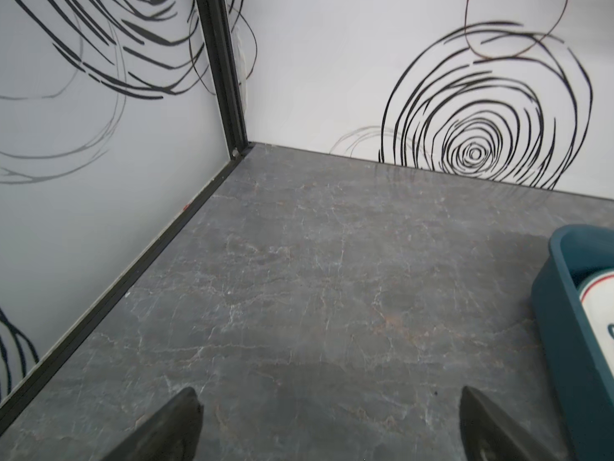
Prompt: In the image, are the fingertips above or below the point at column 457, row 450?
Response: above

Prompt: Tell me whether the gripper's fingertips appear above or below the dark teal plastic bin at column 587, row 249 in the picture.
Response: below

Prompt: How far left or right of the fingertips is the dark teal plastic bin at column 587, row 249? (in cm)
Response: right by 25.2

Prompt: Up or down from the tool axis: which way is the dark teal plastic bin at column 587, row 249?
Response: down

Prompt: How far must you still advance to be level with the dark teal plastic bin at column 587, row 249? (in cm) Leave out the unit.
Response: 17.5

